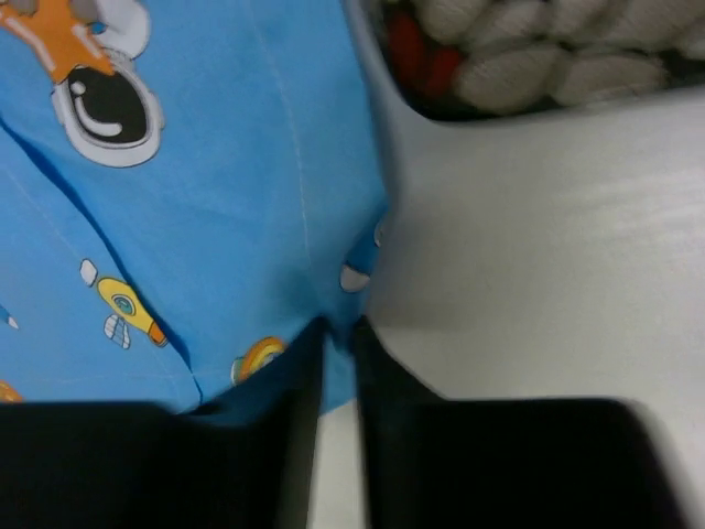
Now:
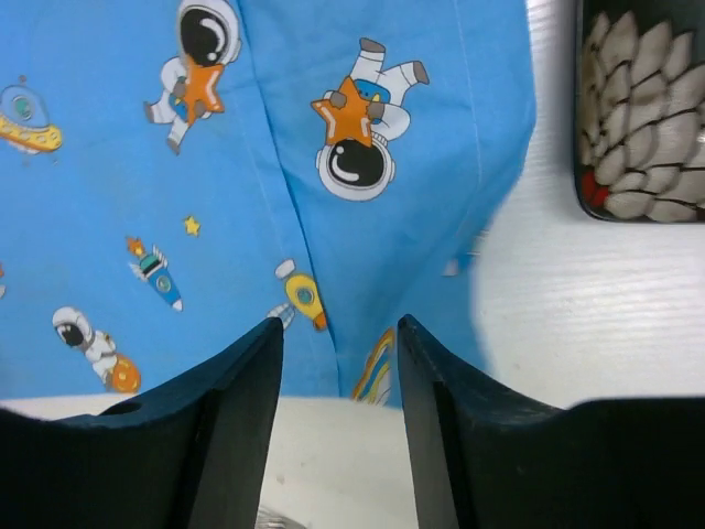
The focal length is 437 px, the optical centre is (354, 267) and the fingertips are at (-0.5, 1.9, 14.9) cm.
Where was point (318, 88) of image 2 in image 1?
out of view
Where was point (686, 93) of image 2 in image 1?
out of view
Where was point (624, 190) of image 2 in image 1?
[500, 43]
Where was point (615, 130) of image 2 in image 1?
out of view
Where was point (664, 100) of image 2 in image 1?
out of view
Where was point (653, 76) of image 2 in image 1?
out of view
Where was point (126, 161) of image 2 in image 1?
out of view
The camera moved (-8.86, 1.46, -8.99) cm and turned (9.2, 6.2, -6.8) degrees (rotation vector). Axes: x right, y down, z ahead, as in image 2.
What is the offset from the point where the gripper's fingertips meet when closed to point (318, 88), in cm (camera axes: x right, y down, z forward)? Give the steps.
Same point in image 1: out of view, so can't triangulate
Depth ≈ 21.4 cm
Right of the camera = (x − centre x) × depth ÷ focal length = (318 − 354) × 21.4 ÷ 437 = -1.8 cm
Down from the camera = (y − centre y) × depth ÷ focal length = (88 − 267) × 21.4 ÷ 437 = -8.8 cm
From the fingertips = (right, down, depth) − fingertips = (-1.8, -8.8, 21.4) − (-0.5, 1.9, 14.9) = (-1.3, -10.7, 6.5) cm
Between the fingers? no
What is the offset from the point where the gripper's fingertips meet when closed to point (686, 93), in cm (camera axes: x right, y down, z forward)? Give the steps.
Same point in image 1: out of view, so can't triangulate
Depth ≈ 16.0 cm
Right of the camera ≈ 12.3 cm
Down from the camera ≈ -6.5 cm
From the fingertips = (right, down, depth) − fingertips = (12.3, -6.5, 16.0) − (-0.5, 1.9, 14.9) = (12.8, -8.4, 1.1) cm
Between the fingers? no
